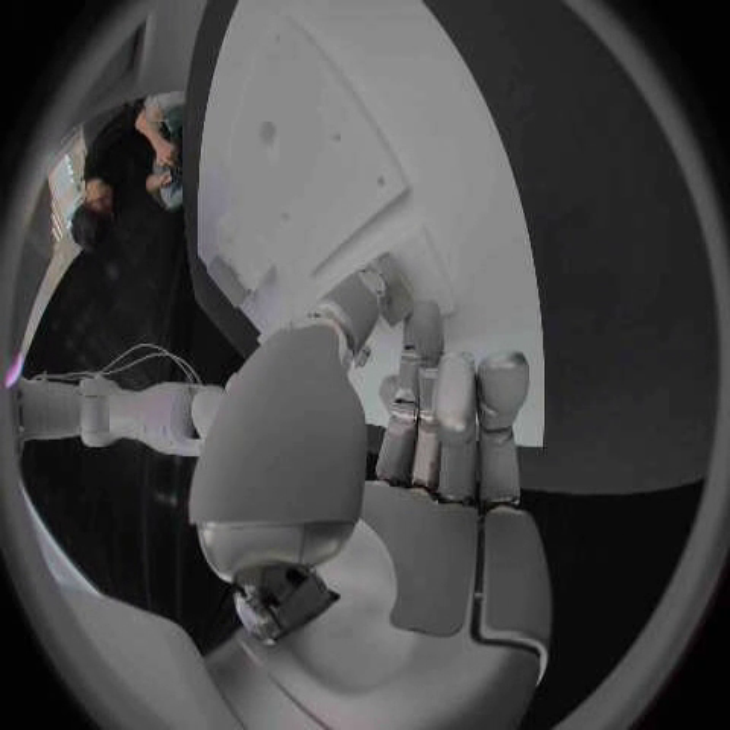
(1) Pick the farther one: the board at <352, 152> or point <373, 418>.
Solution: point <373, 418>
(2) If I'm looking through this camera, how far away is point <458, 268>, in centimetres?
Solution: around 10.8 centimetres
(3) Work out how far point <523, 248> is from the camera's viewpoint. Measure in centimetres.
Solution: around 8.1 centimetres
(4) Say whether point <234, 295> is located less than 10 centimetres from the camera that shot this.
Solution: no
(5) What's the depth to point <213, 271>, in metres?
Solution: around 0.213 metres
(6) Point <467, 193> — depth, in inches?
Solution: around 3.2 inches
